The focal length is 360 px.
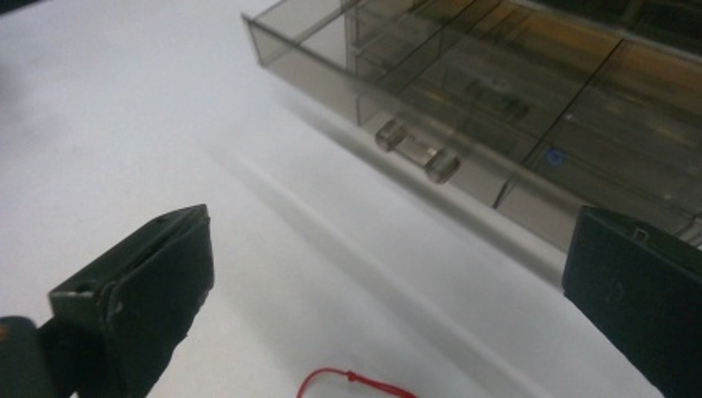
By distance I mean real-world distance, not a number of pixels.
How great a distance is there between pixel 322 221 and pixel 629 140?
0.163 meters

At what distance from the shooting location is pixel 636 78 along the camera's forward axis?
0.150 meters

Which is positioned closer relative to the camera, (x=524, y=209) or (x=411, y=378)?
(x=524, y=209)

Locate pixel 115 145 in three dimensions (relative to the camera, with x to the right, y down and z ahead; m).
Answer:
(-0.176, -0.041, 0.268)

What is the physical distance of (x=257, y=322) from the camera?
0.190 metres

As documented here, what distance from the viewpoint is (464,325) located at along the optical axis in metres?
0.184

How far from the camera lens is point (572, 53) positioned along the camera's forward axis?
16.1 centimetres

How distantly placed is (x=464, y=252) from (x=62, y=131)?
31.2 cm

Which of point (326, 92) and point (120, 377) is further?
point (326, 92)

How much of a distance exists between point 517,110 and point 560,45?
4.0cm

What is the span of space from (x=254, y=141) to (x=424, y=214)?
13.3 cm

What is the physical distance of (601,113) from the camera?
0.167m

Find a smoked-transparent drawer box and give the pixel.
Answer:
(515, 92)

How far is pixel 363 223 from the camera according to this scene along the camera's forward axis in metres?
0.220

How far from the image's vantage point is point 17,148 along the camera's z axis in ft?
0.888

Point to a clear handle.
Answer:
[414,153]

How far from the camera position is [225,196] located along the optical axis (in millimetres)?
236

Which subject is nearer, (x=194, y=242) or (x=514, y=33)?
(x=194, y=242)

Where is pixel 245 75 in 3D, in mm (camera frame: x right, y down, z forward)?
(-89, -106, 307)
